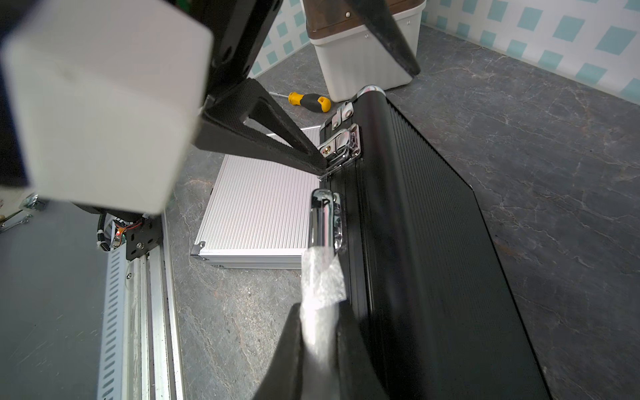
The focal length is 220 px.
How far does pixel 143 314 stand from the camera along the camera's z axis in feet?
1.187

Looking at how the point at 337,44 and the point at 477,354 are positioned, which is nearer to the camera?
the point at 477,354

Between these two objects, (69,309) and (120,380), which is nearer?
(120,380)

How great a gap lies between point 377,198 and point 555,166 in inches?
13.26

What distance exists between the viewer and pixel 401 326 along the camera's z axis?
0.292ft

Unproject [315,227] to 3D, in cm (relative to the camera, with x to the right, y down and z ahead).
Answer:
(0.0, 1.3, 9.6)

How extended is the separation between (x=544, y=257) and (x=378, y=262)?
0.896 ft

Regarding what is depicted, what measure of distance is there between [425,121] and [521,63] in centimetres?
19.6

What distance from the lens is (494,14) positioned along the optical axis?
0.433 meters

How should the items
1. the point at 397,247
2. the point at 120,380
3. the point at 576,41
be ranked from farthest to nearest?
the point at 576,41 → the point at 120,380 → the point at 397,247

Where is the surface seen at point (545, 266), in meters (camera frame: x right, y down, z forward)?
(0.255, 0.075, 0.248)

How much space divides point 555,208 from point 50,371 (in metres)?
0.759

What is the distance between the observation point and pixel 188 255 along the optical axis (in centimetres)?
39.3

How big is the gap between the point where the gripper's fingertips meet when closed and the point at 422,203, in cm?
8.7

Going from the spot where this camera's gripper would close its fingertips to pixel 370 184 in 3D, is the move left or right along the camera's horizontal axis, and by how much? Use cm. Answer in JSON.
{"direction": "right", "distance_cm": 3.1}

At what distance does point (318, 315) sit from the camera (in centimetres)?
7.3

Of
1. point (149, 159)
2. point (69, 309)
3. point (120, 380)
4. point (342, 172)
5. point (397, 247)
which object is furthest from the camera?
point (69, 309)

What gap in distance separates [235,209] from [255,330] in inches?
6.24

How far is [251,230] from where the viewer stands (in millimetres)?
307

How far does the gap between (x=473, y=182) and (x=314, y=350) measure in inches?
13.35

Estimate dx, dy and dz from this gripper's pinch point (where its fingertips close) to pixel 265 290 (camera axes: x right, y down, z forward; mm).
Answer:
(-73, 78, 229)

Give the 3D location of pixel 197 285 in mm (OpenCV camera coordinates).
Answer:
(-190, 136, 359)

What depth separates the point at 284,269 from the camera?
0.331m

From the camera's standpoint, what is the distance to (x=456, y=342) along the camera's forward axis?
9.8 cm

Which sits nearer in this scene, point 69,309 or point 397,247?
point 397,247

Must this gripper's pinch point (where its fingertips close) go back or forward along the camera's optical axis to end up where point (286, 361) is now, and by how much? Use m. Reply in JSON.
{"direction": "back", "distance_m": 0.032}

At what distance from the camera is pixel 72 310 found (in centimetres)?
40.3
